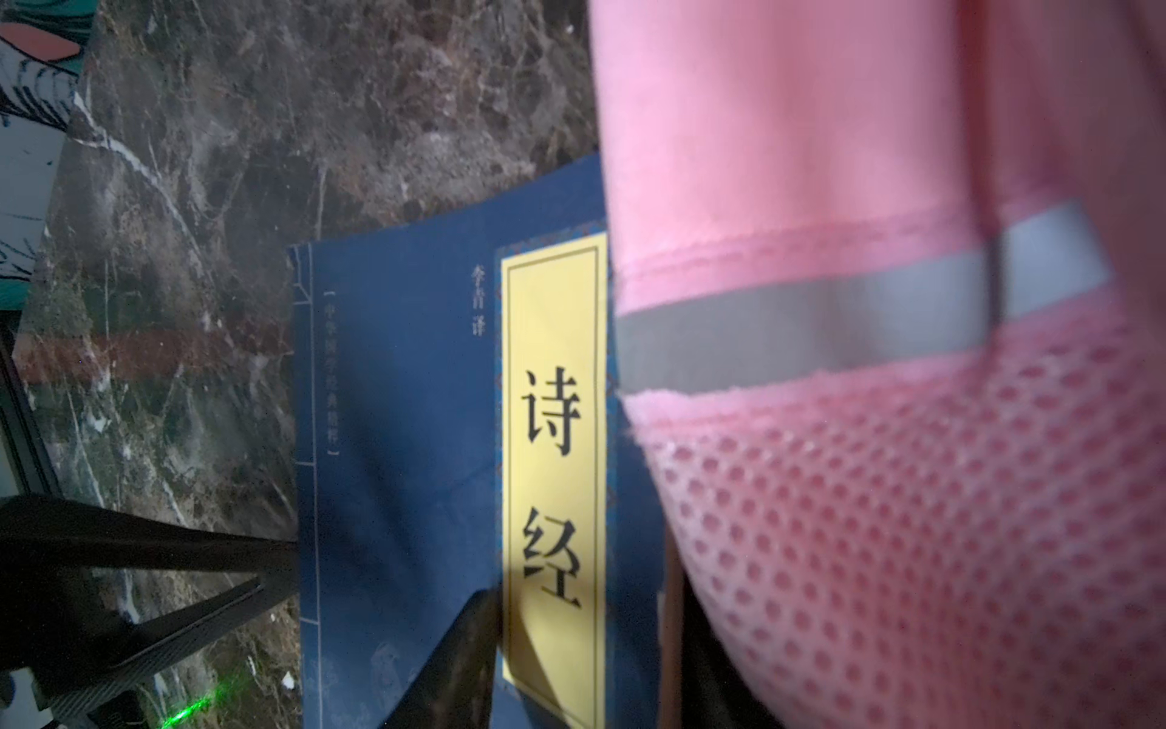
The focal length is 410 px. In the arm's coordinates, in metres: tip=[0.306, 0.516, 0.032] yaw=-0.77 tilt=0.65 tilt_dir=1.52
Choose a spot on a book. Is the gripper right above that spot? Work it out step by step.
Book: at (404, 442)
Going straight down, the gripper lands at: (574, 611)
Offset right in the image ≈ -0.053 m
Offset up in the image ≈ 0.034 m
Image right, in the arm's axes = (cos(yaw), sin(yaw)) = (cos(-0.77), sin(-0.77)) = (0.718, -0.696)
Image up, in the arm's axes = (-sin(yaw), cos(yaw)) = (0.696, 0.718)
Move = offset right · image right + offset up · image up = -0.053 · (0.718, -0.696) + 0.034 · (0.696, 0.718) = (-0.014, 0.061) m
Target = tip + move = (0.306, 0.516) + (-0.014, 0.061) = (0.292, 0.577) m
Distance to move = √((-0.014)² + 0.061²) = 0.063 m
Lined up (within 0.02 m)? 0.063 ≥ 0.02, so no
